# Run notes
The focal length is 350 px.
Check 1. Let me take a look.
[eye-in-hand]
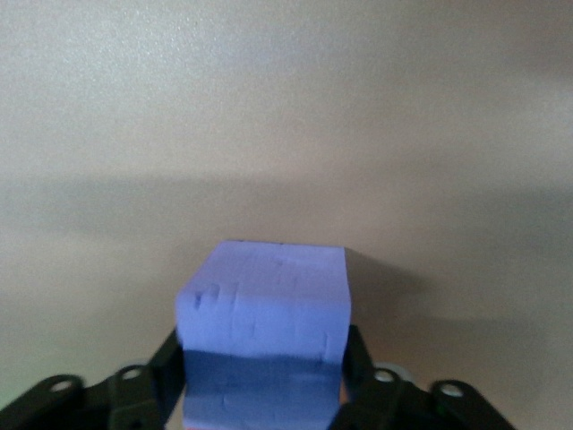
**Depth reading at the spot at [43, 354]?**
21.0 centimetres

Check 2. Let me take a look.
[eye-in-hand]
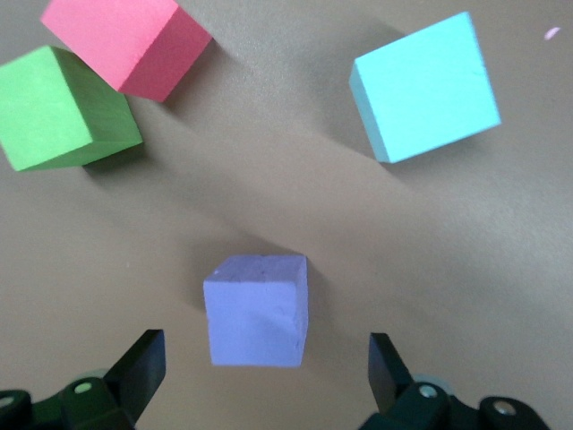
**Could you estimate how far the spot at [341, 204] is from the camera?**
25.9 centimetres

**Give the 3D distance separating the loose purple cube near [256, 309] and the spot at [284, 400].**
12.9 centimetres

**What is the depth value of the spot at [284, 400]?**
29.9 centimetres

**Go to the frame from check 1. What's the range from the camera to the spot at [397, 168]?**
15.8 centimetres

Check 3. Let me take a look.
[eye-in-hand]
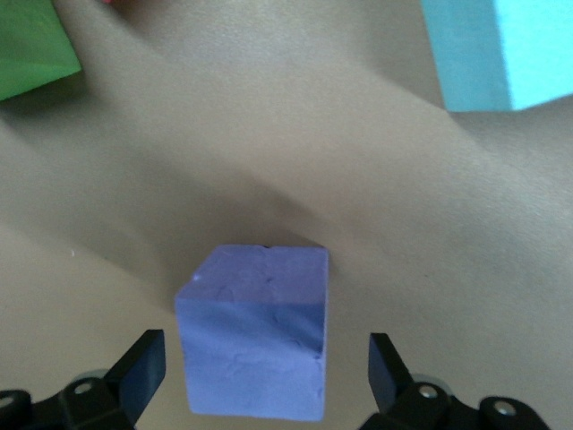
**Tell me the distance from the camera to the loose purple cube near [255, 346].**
14.1 centimetres

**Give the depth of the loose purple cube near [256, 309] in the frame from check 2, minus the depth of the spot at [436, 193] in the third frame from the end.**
6.1 centimetres

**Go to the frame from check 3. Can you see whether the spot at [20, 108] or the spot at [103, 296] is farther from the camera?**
the spot at [103, 296]

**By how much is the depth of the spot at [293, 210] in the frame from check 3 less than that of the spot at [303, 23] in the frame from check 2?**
5.3 centimetres

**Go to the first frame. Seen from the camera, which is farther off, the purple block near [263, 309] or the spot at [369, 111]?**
the spot at [369, 111]

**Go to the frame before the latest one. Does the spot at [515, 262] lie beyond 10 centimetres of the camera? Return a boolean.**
true

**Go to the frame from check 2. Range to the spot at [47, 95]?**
20.7 centimetres

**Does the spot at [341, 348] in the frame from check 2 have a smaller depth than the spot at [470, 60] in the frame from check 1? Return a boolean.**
false

